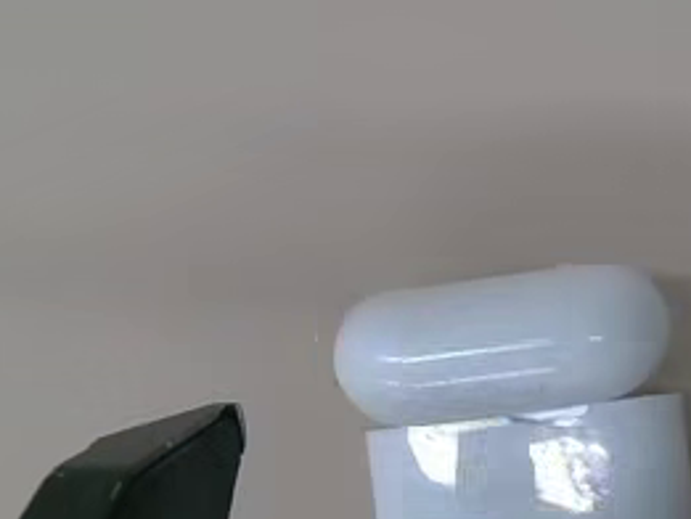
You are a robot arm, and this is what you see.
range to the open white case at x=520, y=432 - 142 millimeters
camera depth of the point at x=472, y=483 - 143 millimeters
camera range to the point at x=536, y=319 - 141 millimeters
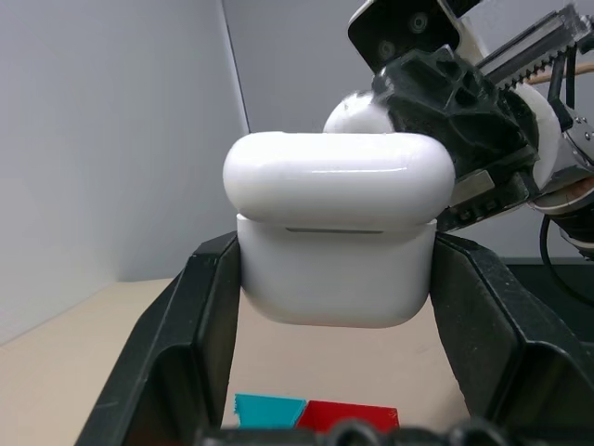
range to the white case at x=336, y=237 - 87 millimeters
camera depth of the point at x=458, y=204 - 124 millimeters
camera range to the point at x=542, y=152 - 139 millimeters
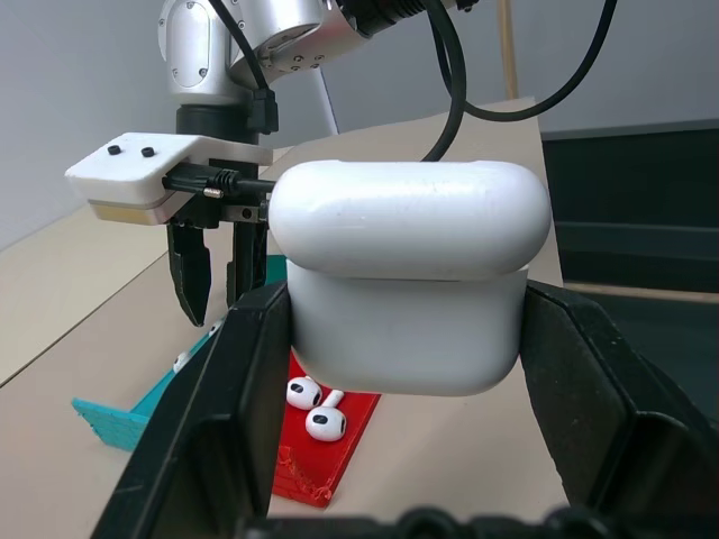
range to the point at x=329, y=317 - 90 millimeters
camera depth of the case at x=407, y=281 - 86 millimeters
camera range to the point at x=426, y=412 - 201 millimeters
